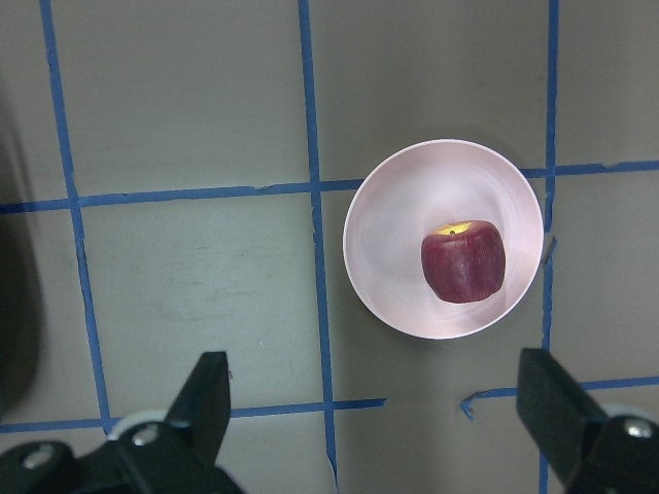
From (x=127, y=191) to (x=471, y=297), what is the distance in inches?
13.51

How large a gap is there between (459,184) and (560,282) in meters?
0.153

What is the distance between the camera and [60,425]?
51.3cm

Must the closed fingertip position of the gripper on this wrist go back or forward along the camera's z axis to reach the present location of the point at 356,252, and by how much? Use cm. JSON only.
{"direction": "forward", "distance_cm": 32.1}

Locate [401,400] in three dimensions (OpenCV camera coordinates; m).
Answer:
(0.069, 0.169, 0.524)

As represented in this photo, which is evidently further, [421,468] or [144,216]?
[421,468]

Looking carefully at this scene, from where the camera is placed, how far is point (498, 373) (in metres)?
0.522

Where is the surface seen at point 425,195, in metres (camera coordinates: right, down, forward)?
(0.088, -0.050, 0.483)

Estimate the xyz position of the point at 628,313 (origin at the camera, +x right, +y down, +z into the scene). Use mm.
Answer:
(313, 74, 517)

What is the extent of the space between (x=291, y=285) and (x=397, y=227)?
12.3 centimetres

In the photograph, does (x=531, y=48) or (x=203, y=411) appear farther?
(x=531, y=48)

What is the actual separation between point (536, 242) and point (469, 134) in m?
0.126

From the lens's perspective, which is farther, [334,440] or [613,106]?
[334,440]

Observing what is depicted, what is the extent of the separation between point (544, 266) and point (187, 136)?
15.12 inches

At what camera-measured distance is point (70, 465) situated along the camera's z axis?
95 mm

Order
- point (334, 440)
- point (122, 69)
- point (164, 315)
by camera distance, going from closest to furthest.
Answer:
point (122, 69), point (164, 315), point (334, 440)

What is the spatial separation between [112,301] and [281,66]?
0.951 ft

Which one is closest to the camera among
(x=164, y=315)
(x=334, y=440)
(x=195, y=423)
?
(x=195, y=423)

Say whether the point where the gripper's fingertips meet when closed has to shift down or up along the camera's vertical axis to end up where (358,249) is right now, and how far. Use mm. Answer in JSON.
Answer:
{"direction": "up", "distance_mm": 34}

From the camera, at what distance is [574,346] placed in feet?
1.708

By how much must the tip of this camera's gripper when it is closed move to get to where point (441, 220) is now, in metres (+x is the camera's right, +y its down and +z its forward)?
(0.093, -0.063, 0.328)

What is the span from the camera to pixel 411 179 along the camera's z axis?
1.564 feet

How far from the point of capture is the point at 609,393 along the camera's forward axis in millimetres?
533

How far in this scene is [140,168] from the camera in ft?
1.544

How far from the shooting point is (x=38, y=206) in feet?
1.548

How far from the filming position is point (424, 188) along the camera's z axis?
1.579 ft

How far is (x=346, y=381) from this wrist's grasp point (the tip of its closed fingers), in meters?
0.374
